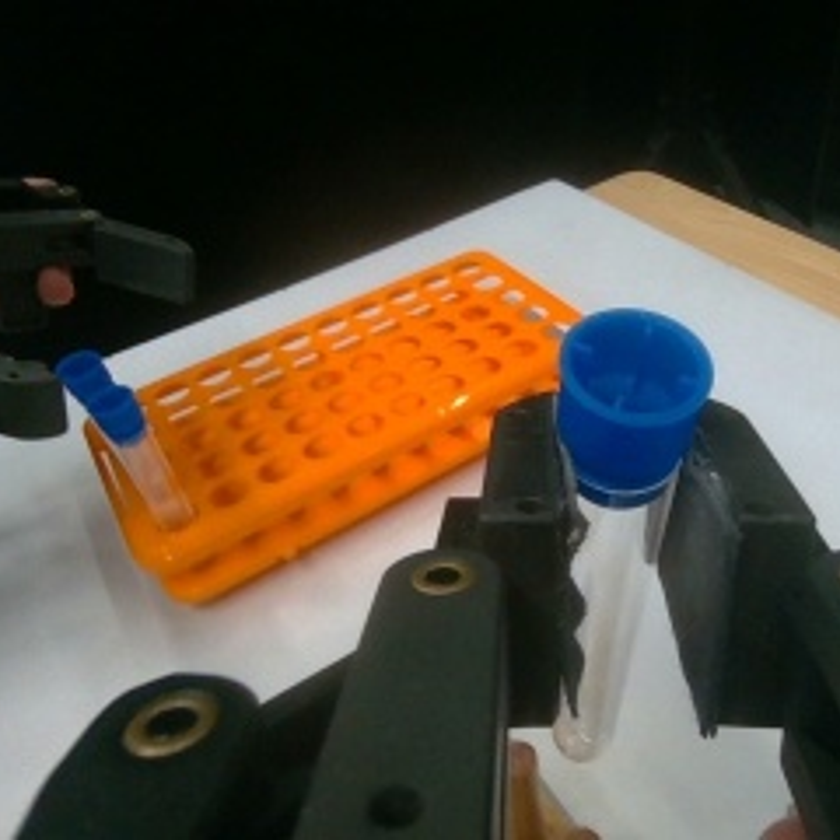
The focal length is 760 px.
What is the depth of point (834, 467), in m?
0.377
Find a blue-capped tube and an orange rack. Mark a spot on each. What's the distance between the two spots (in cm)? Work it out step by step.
Blue-capped tube: at (635, 358), depth ≈ 7.2 cm
Orange rack: at (309, 425), depth ≈ 37.2 cm
Difference in the image plane ≈ 12.1 cm
Depth difference = 37.2 - 7.2 = 30.0 cm
Distance = √(difference in the image plane² + depth difference²) = √(12.1² + 30.0²) = 32.3 cm
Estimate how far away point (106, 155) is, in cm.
91.5
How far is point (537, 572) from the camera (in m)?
0.075
